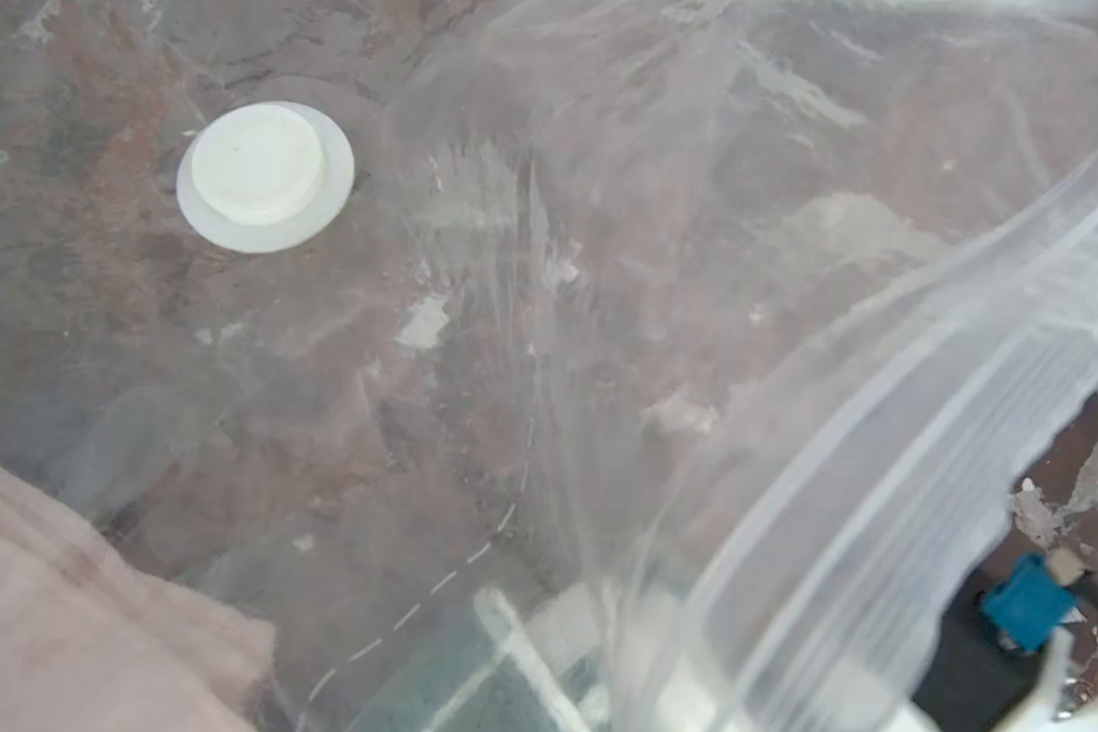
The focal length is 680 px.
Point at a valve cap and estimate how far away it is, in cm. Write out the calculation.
Position in the image: (267, 174)
Endpoints: (176, 178), (354, 178)
Apparent span = 354 - 176 = 178 px
Physical span: about 5.9 cm
Distance = focal length * physical span / apparent span = 680 * 5.9 / 178 = 22.5 cm
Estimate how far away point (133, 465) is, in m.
0.22
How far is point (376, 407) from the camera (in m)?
0.23
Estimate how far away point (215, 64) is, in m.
0.24
